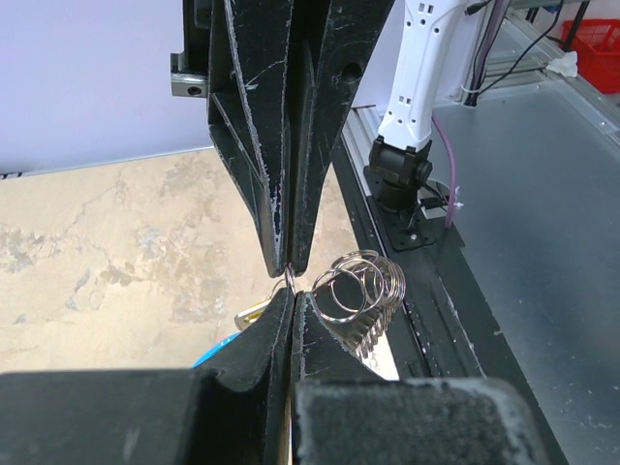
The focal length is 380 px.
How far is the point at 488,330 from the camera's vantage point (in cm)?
50.8

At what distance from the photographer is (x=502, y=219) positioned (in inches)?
24.65

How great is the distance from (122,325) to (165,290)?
76 millimetres

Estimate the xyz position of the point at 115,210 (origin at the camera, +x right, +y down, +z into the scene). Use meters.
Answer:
(-0.366, -0.045, 0.685)

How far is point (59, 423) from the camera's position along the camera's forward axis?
3.1cm

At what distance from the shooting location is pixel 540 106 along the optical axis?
0.817 meters

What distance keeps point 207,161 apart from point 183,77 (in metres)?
0.625

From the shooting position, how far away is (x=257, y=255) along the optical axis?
2.004 ft

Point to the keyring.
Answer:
[356, 288]

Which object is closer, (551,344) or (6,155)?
(551,344)

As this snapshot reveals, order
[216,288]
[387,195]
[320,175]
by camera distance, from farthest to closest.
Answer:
[387,195] > [216,288] > [320,175]

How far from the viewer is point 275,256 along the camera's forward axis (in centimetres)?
15.0

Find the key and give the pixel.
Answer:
[249,313]

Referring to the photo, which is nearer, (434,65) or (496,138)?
(434,65)

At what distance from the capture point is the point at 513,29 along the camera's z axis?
102.3cm

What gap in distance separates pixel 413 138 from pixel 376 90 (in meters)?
0.357

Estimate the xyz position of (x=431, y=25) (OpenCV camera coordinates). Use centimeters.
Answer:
(13.0, -23.6, 42.0)

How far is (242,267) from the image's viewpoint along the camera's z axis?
1.958ft

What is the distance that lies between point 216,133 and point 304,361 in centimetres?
12.8
